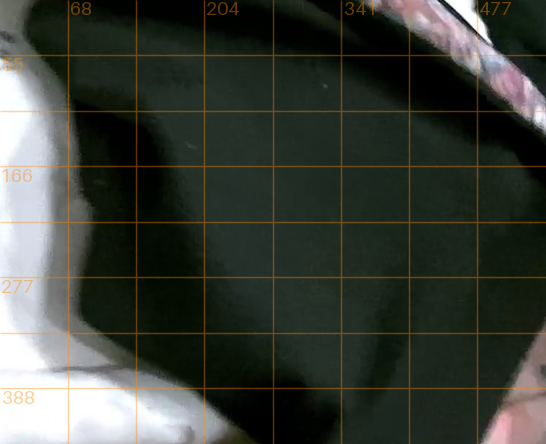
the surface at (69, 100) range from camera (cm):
20.7
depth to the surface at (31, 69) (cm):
20.7
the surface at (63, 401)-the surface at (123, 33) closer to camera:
surface at (63, 401)
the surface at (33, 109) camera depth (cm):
20.1
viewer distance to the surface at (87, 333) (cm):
18.1
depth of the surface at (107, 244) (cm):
18.2
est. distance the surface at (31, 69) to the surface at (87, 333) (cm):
11.9
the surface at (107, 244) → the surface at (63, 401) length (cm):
5.8
